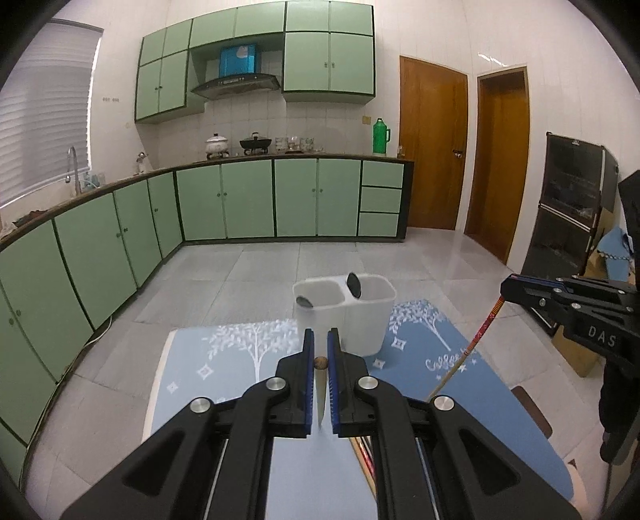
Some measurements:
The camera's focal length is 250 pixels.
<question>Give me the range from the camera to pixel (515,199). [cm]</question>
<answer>Maybe 176.9 centimeters.</answer>
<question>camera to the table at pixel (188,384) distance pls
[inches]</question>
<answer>Around 12.6 inches.</answer>
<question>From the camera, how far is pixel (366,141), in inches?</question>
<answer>88.3 inches or so.</answer>
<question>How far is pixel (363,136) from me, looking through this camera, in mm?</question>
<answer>The depth is 2214 millimeters.</answer>
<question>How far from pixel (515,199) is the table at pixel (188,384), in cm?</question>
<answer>My estimate is 272.4 centimeters.</answer>
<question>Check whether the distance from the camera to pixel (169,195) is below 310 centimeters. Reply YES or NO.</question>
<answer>YES</answer>
